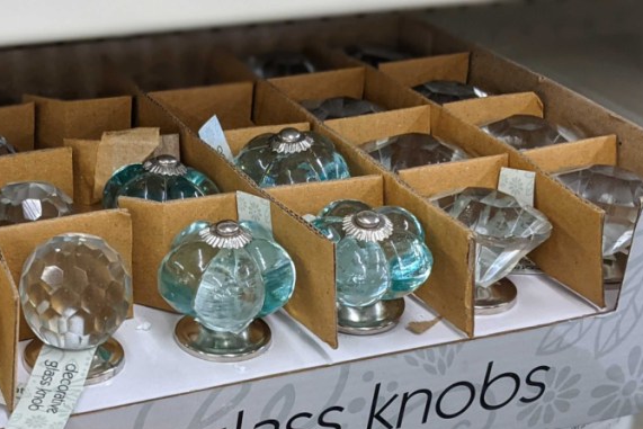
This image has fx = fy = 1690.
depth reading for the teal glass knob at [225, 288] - 459 millimeters
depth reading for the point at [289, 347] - 482 millimeters
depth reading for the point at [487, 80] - 611 millimeters
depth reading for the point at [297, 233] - 476 millimeters
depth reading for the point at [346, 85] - 603 millimeters
